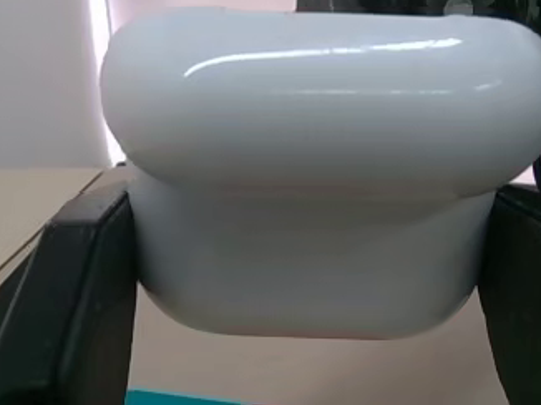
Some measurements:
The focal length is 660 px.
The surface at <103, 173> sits 713 mm from the camera.
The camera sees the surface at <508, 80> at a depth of 71 mm.
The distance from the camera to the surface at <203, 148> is 73 mm.
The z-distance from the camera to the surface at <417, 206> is 84 mm.
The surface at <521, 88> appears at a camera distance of 72 mm.
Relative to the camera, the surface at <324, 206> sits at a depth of 85 mm.
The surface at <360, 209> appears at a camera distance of 85 mm.
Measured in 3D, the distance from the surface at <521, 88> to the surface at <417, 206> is 20 mm.
